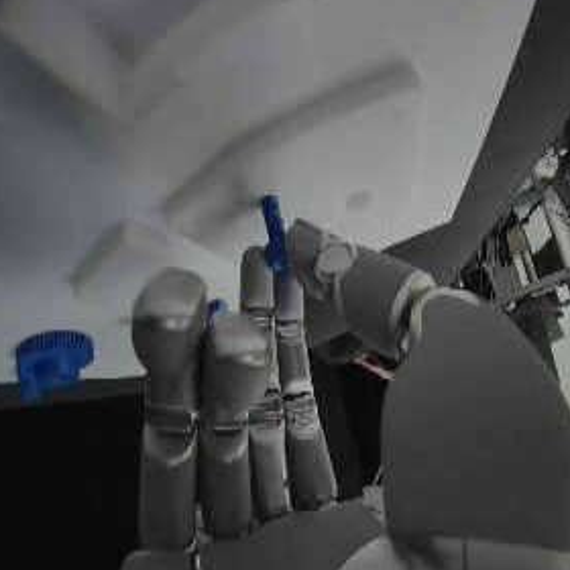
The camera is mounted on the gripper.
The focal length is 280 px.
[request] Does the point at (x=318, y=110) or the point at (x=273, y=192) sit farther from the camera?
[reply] the point at (x=273, y=192)
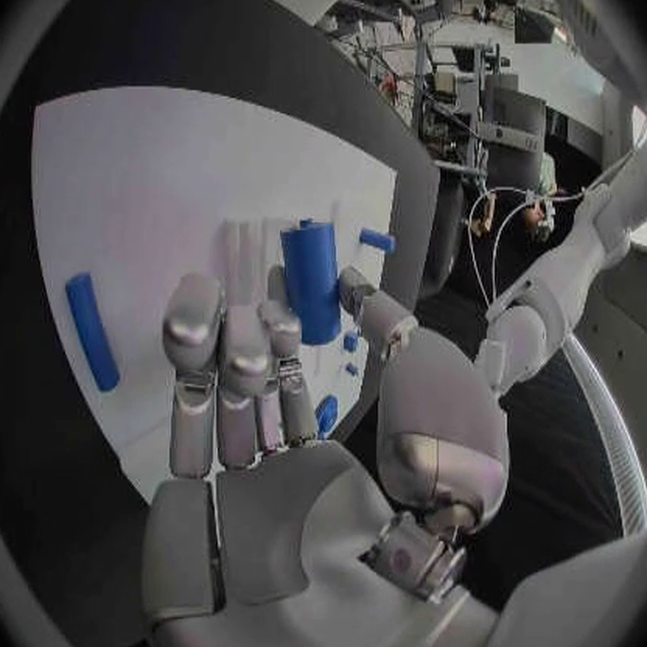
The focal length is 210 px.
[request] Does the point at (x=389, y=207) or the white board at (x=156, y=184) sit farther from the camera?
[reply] the point at (x=389, y=207)
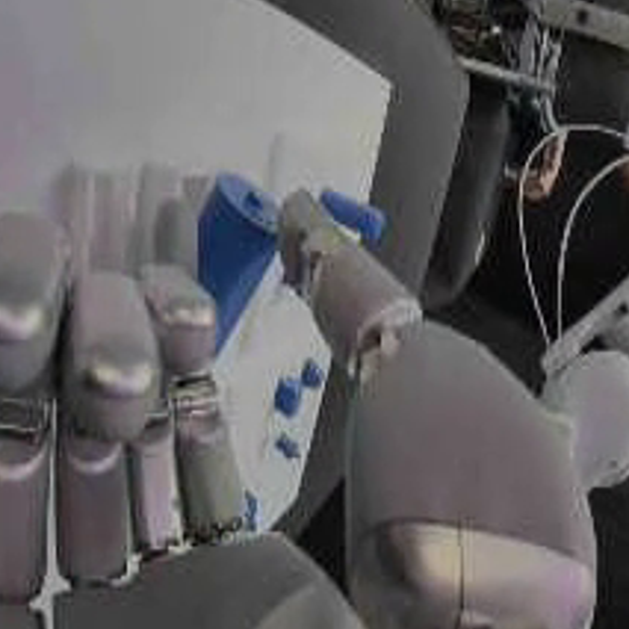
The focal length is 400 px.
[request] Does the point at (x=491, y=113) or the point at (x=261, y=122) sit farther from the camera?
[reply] the point at (x=491, y=113)
